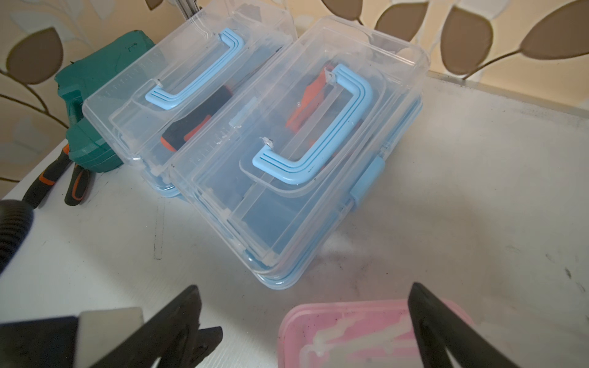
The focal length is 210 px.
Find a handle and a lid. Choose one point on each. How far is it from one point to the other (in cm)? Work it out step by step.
Handle: pixel (295, 173), depth ~ 17.1 cm
Lid: pixel (268, 169), depth ~ 17.7 cm
Difference in the image plane ~ 2.3 cm
Depth difference = 17.7 - 17.1 = 0.6 cm
Distance = sqrt(difference in the image plane**2 + depth difference**2) = sqrt(2.3**2 + 0.6**2) = 2.4 cm
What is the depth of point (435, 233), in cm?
25.1
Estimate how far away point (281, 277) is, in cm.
18.3
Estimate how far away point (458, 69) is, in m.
0.35
